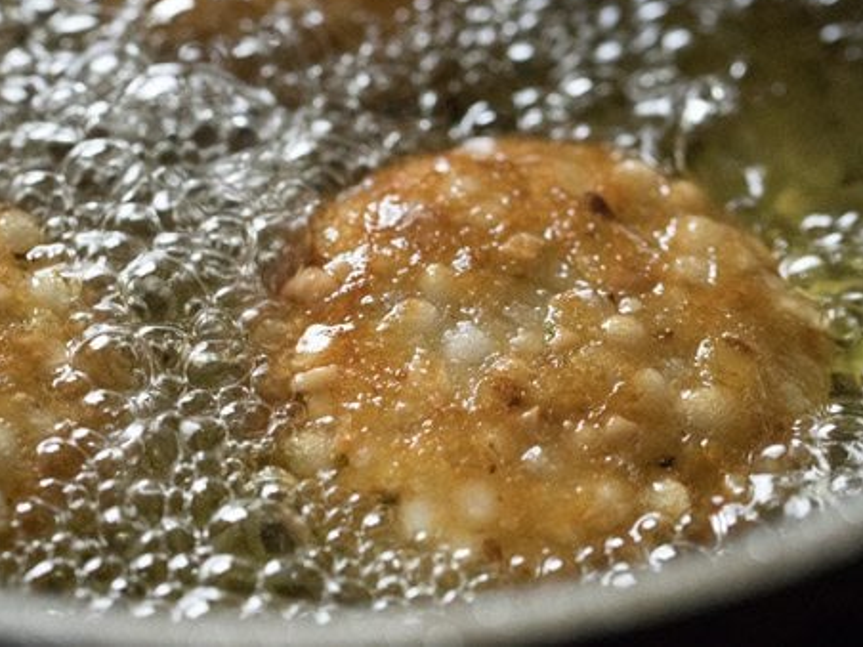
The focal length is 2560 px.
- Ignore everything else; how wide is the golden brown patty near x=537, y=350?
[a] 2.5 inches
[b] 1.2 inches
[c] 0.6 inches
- [a]
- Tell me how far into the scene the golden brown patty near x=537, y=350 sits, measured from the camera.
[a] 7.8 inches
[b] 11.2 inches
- [b]
